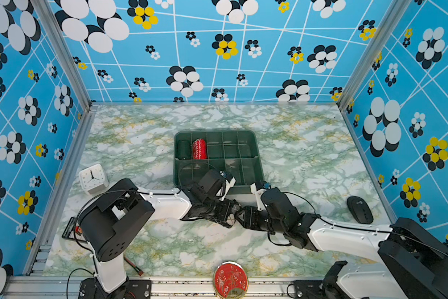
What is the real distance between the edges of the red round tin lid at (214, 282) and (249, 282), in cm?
9.7
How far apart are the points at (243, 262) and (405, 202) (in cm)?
58.4
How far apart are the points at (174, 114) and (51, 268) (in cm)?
70.4
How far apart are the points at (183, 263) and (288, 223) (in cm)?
34.7
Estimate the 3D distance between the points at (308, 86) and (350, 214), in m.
0.560
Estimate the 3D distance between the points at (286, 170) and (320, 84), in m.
0.442
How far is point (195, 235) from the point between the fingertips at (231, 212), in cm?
14.2
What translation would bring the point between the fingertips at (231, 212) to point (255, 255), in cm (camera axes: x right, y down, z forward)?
6.5, 11.0, -7.5
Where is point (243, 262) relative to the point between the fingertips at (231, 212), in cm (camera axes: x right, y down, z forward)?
2.5, 12.3, -8.7
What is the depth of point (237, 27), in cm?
98.8
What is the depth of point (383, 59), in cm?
99.4
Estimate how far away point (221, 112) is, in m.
1.192
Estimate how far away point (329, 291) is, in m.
0.655
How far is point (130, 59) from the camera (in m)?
1.088
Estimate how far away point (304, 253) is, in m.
0.824
